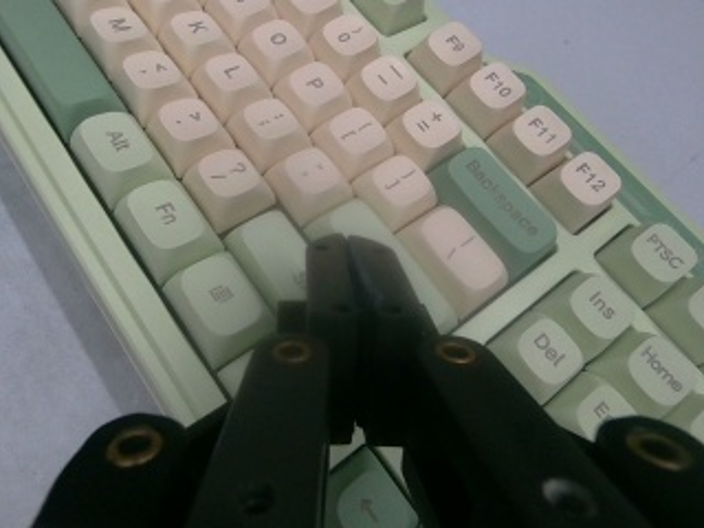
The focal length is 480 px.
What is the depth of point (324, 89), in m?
0.134
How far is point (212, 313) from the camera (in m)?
0.101
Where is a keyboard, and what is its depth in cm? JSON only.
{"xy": [225, 128], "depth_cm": 12.9}
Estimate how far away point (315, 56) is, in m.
0.143
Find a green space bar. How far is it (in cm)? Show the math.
Pixel: (69, 86)
Edges: (22, 73), (78, 38)
Span in the image = √((78 − 22)² + (73 − 38)²) = 66 px
True span ≈ 1.7 cm
Depth = focal length × true span ÷ span in the image = 480 × 1.7 ÷ 66 = 12.4 cm
